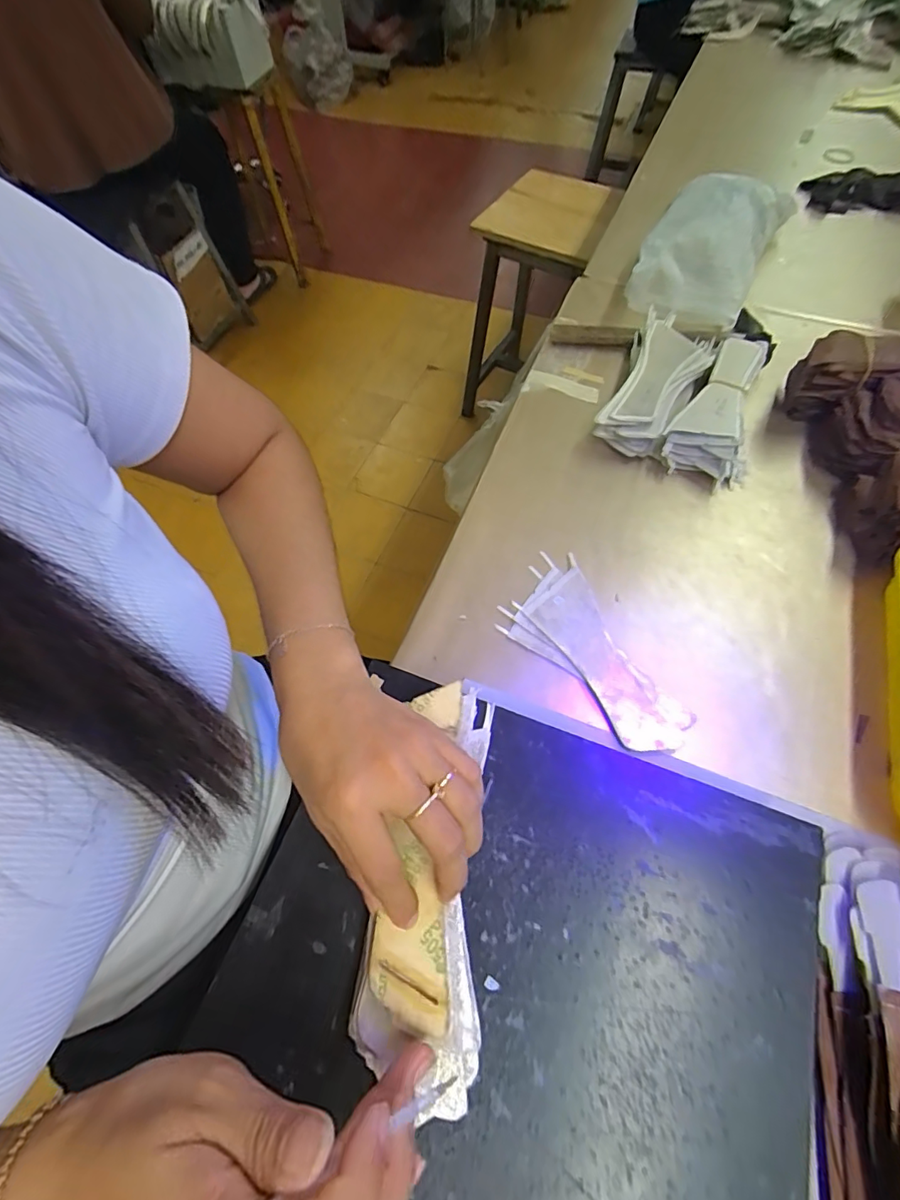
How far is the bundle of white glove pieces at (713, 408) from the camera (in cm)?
51.0
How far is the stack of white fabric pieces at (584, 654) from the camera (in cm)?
40.1
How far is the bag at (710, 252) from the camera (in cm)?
64.4
